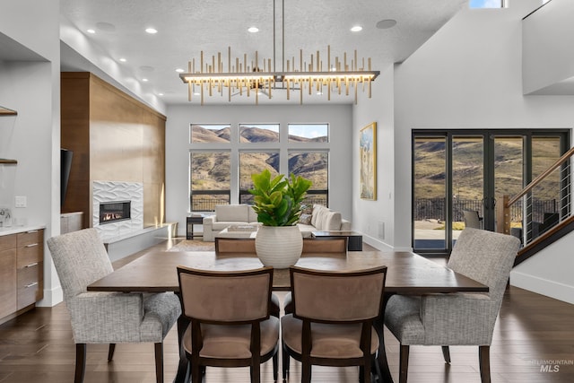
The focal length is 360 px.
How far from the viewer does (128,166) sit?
6789 millimetres

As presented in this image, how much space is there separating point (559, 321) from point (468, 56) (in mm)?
4735

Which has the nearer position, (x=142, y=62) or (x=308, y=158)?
(x=142, y=62)

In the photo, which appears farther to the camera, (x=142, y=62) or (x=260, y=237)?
(x=142, y=62)

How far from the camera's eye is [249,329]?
1.84 meters

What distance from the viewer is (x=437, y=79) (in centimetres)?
625

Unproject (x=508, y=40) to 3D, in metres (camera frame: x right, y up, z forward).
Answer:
(3.85, 2.62, 6.28)

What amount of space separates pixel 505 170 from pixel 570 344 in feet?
14.5

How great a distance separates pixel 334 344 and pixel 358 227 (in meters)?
6.93

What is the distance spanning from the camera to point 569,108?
6297 mm

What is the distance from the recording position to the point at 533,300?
3.82m

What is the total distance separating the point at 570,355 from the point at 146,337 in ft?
9.39

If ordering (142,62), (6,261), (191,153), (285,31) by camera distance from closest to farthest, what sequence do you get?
(6,261)
(285,31)
(142,62)
(191,153)

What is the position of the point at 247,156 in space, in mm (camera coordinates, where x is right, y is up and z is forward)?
(-1014, 889, 9164)

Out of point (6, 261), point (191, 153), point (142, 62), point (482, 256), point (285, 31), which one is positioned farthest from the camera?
point (191, 153)

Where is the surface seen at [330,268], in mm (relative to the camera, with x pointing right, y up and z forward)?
(257, -456, 2133)

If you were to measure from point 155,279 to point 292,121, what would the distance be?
7.56 m

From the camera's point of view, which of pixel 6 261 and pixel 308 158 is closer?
pixel 6 261

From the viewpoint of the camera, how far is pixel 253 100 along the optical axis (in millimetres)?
8492

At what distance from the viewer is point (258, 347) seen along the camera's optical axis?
67.1 inches

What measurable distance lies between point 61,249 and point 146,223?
19.4 ft

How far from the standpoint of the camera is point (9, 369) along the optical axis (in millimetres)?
2334

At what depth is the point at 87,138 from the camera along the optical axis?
5.38 meters
